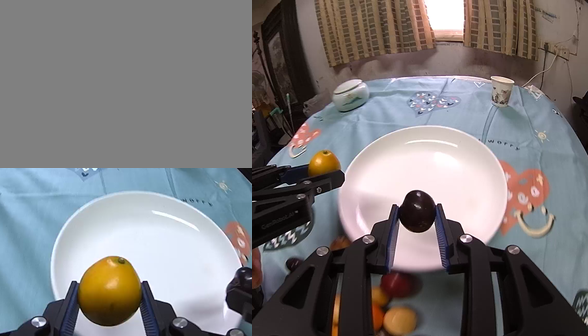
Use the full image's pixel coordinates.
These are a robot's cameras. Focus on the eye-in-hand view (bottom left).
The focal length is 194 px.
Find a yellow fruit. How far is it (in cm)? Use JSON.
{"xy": [109, 291], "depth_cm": 9.7}
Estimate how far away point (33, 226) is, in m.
0.282
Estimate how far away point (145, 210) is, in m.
0.303
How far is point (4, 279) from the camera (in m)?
0.221
